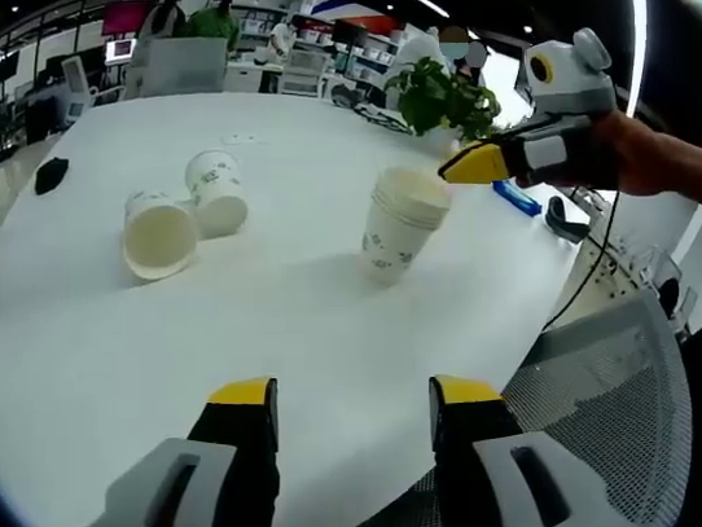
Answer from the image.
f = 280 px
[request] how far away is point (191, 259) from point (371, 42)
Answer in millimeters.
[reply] 5820 mm
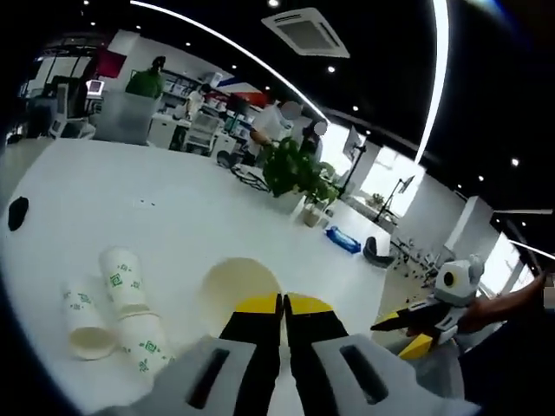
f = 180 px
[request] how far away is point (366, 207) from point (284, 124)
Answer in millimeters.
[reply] 2326 mm
